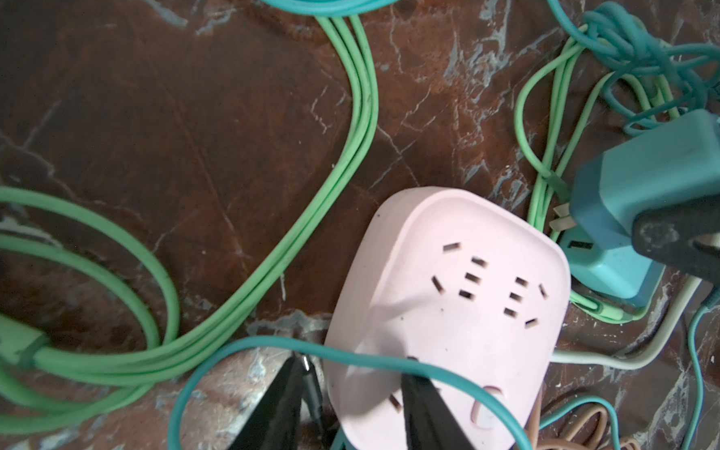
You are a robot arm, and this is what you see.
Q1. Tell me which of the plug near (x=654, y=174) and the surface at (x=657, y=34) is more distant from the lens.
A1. The surface at (x=657, y=34).

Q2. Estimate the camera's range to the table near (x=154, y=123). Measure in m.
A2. Roughly 0.088 meters.

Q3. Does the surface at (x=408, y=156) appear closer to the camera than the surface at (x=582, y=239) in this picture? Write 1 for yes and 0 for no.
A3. 1

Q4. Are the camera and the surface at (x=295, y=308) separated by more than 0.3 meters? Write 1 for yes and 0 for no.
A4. 0

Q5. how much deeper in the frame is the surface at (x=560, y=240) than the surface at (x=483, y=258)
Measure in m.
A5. Roughly 0.057 meters.

